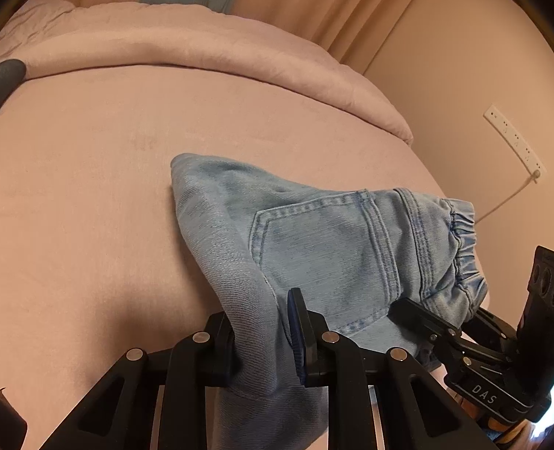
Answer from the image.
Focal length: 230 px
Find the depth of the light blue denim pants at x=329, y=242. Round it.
roughly 0.14 m

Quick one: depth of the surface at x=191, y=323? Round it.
roughly 0.12 m

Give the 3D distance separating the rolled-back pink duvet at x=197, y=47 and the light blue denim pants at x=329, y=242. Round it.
roughly 0.41 m

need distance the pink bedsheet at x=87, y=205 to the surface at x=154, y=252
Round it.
roughly 0.07 m

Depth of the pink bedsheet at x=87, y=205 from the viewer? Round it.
roughly 0.13 m

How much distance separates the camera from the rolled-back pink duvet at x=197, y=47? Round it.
roughly 0.30 m

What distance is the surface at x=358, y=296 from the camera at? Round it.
roughly 0.14 m

